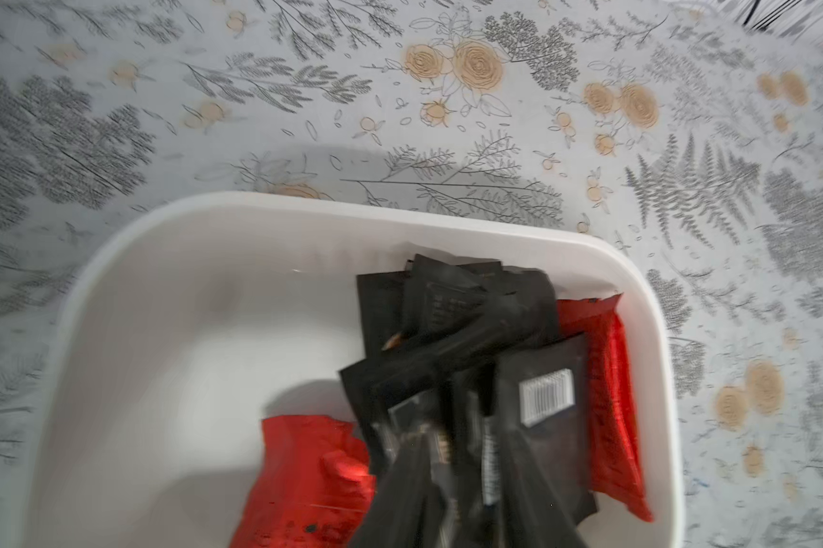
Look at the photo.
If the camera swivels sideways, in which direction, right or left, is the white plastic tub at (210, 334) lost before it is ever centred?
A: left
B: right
B
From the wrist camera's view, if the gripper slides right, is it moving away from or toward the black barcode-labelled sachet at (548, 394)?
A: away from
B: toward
B
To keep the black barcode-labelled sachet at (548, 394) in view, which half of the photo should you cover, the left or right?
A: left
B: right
A
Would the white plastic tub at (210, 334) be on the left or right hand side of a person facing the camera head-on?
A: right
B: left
A
